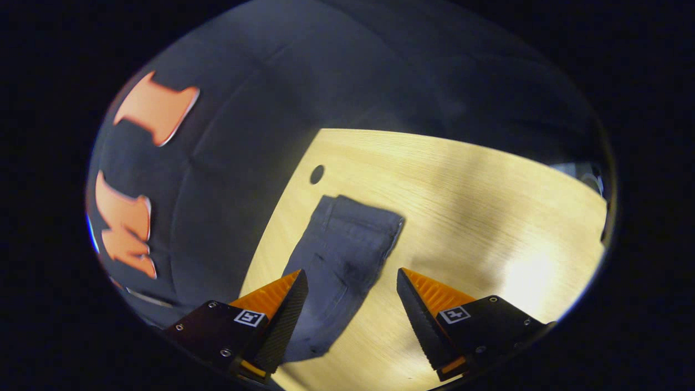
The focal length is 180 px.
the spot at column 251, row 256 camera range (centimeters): 56.8
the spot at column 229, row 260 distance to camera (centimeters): 50.4
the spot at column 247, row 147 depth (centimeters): 42.5
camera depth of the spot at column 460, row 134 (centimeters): 52.8
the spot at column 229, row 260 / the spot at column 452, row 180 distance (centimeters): 70.8
